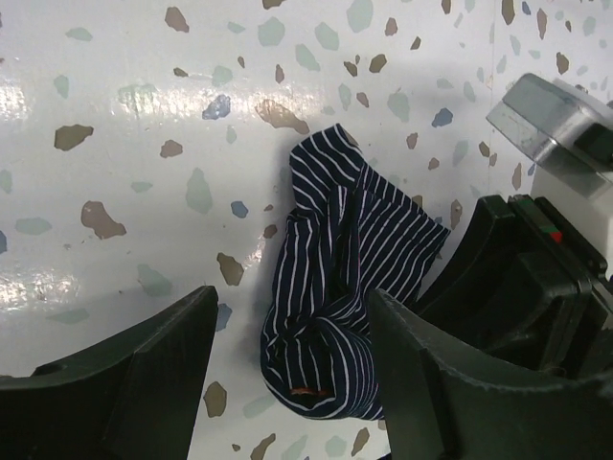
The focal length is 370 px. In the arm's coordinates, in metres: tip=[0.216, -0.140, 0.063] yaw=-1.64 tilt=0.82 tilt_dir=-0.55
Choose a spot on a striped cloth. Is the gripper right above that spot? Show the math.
Striped cloth: at (358, 239)
Where the gripper would land: (249, 267)
Gap right in the image ≈ 0.059 m
Gap up in the image ≈ 0.013 m
Image right, in the arm's axes = (cos(yaw), sin(yaw)) = (cos(-1.64), sin(-1.64)) = (-0.069, -0.998)
Image up, in the arm's axes = (-sin(yaw), cos(yaw)) = (0.998, -0.069)
Move = gap right * image right + gap up * image up = 0.059 * (-0.069, -0.998) + 0.013 * (0.998, -0.069) = (0.009, -0.060) m
Goal = tip + move = (0.216, -0.140) + (0.009, -0.060) = (0.225, -0.200) m
Distance to move = sqrt(0.009^2 + (-0.060)^2) = 0.061 m
Lined up (within 0.02 m)? 0.061 >= 0.02, so no
